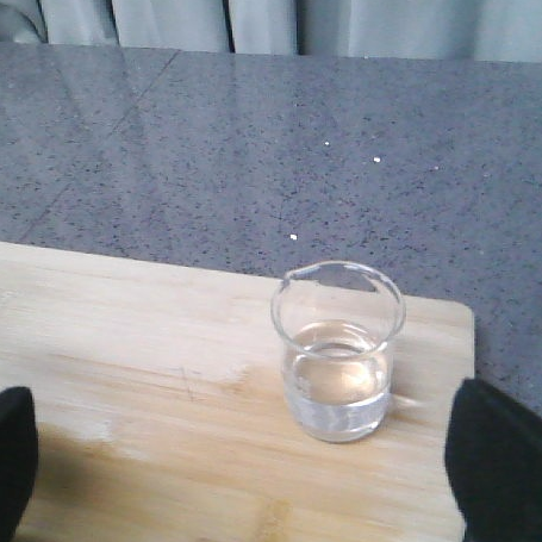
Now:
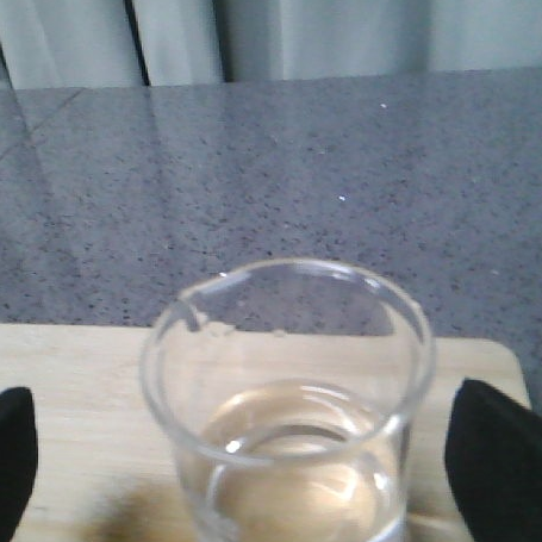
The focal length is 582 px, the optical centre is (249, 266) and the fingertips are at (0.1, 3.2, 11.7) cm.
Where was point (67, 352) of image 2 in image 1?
[199, 285]
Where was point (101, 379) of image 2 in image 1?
[222, 305]
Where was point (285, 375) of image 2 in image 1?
[335, 314]
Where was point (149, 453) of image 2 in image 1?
[252, 349]
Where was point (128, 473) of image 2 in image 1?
[241, 359]
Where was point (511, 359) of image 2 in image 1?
[470, 316]
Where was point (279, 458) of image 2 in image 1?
[330, 356]
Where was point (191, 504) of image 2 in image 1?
[285, 373]
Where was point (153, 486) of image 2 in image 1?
[255, 367]
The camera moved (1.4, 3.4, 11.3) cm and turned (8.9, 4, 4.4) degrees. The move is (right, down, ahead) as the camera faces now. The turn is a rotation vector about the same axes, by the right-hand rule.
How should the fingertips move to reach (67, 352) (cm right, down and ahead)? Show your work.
In image 1: (199, 285)
Lens distortion: small
Corrected for the turn = (199, 285) rotated by (-8.9, -4, -4.4) degrees = (162, 383)
Shift in x = 162 - 67 = 95 px
Pixels from centre = 162 - 249 = -87 px
Depth = (focal length * move right - pixels from centre * move ahead) / shift = (582 * 1.4 - (-87) * 11.3) / 95 = (814.8 - (-983.1)) / 95 = 1797.9 / 95 = 18.9 cm
Right of the camera = (x - centre x) * depth / focal length = (67 - 249) * 18.9 / 582 = -5.9 cm
Down from the camera = (y - centre y) * depth / focal length = (352 - 266) * 18.9 / 582 = 2.8 cm
From the fingertips = (right, down, depth) - fingertips = (-5.9, 2.8, 18.9) - (0.1, 3.2, 11.7) = (-6.0, -0.4, 7.2) cm
Between the fingers? no
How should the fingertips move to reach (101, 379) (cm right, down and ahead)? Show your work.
In image 1: (222, 305)
Lens distortion: small
Corrected for the turn = (222, 305) rotated by (-8.9, -4, -4.4) degrees = (187, 402)
Shift in x = 187 - 101 = 86 px
Pixels from centre = 187 - 249 = -62 px
Depth = (focal length * move right - pixels from centre * move ahead) / shift = (582 * 1.4 - (-62) * 11.3) / 86 = (814.8 - (-700.6)) / 86 = 1515.4 / 86 = 17.6 cm
Right of the camera = (x - centre x) * depth / focal length = (101 - 249) * 17.6 / 582 = -4.5 cm
Down from the camera = (y - centre y) * depth / focal length = (379 - 266) * 17.6 / 582 = 3.4 cm
From the fingertips = (right, down, depth) - fingertips = (-4.5, 3.4, 17.6) - (0.1, 3.2, 11.7) = (-4.6, 0.2, 5.9) cm
Between the fingers? no
